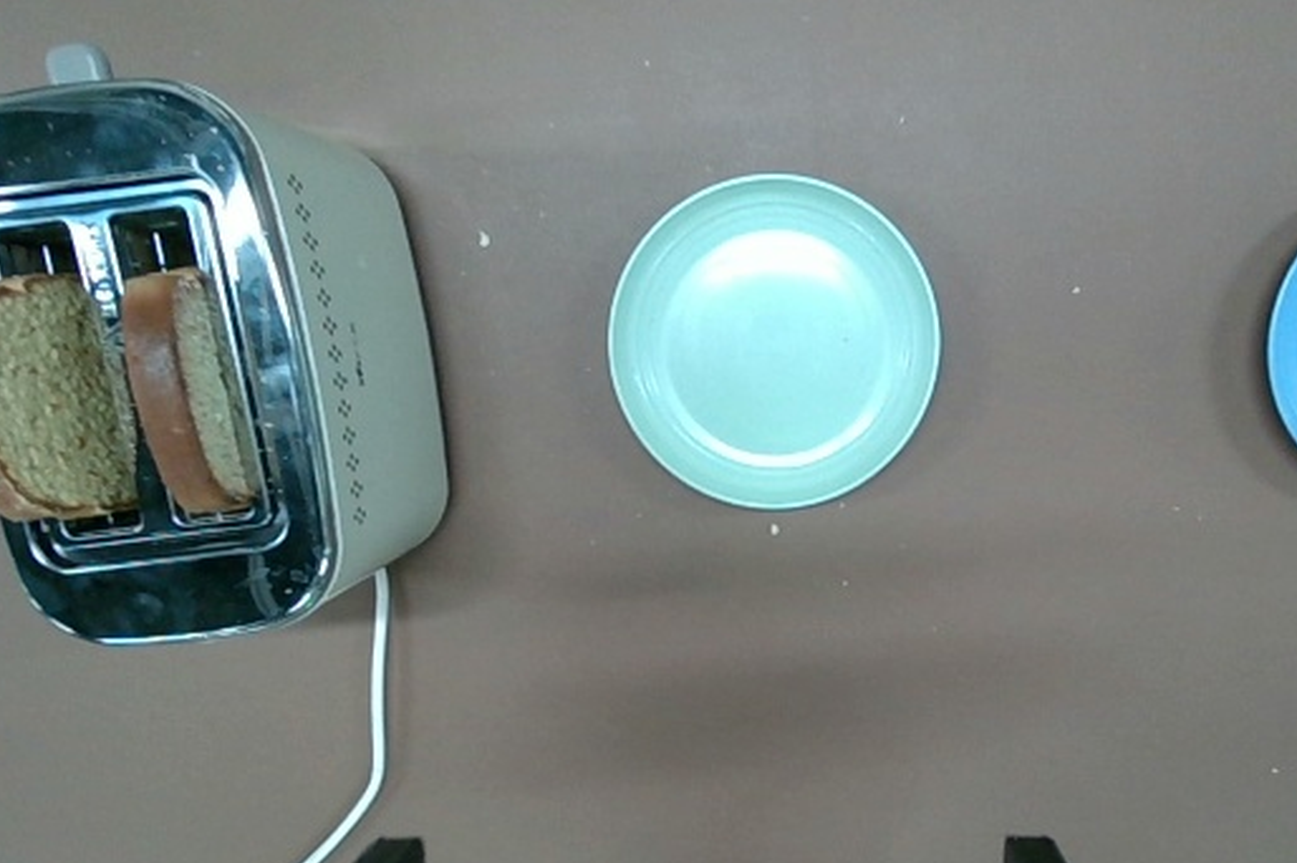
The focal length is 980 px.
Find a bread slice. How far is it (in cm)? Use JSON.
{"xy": [51, 437], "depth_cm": 42.0}
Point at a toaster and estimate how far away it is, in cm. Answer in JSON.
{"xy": [107, 180], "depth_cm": 41.5}
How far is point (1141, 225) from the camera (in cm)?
59.9
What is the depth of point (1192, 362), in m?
0.613
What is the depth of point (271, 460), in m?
0.439
